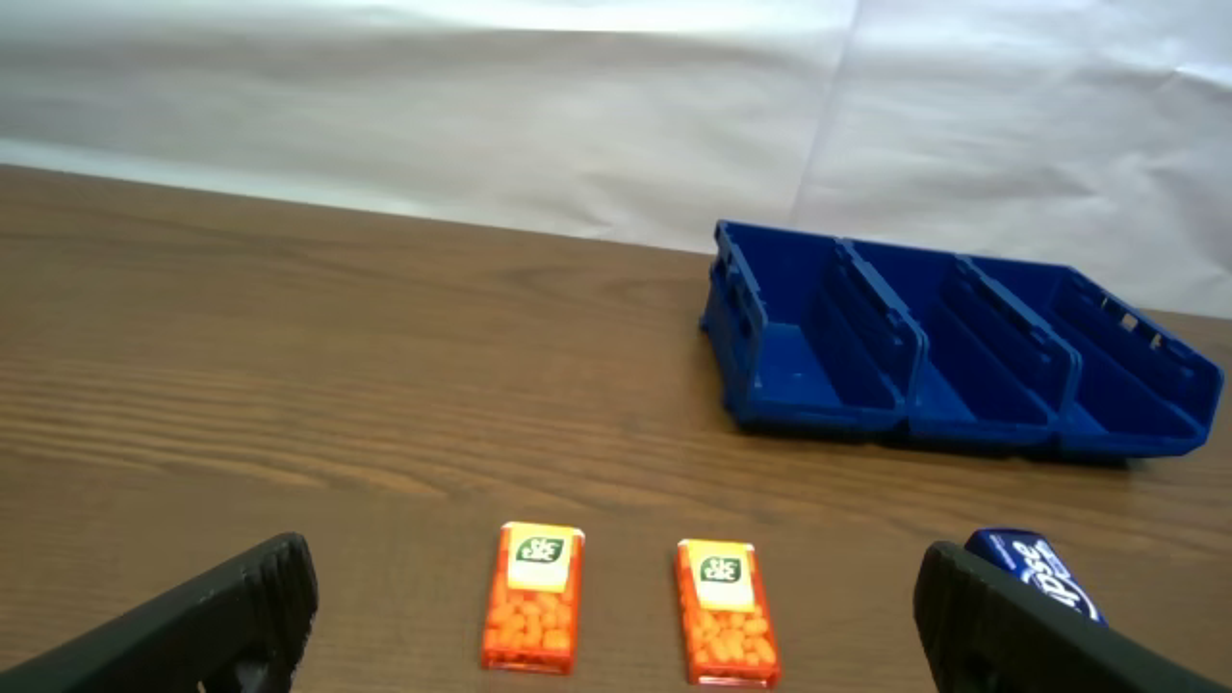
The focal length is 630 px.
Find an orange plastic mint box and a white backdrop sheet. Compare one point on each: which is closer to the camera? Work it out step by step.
Orange plastic mint box: at (536, 580), depth ≈ 27.2 cm
White backdrop sheet: at (1007, 128), depth ≈ 55.6 cm
Depths: 27.2 < 55.6
Closer: orange plastic mint box
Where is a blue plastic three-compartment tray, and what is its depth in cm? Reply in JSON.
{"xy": [882, 339], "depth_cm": 39.3}
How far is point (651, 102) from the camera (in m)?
0.545
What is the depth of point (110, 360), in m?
0.371
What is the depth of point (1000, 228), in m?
0.608
